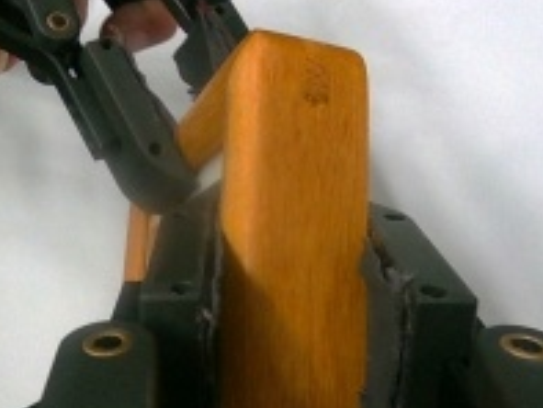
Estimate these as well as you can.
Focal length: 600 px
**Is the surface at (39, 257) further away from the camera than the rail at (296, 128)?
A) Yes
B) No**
A

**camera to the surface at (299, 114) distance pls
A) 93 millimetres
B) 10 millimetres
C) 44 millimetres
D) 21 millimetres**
A

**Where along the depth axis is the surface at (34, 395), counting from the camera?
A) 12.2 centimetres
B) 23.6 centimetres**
B

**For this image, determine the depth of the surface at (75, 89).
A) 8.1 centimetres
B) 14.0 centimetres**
B

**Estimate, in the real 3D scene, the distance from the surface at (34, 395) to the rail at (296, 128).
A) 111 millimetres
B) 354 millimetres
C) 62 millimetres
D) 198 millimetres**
D

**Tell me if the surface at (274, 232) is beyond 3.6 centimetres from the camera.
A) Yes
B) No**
A

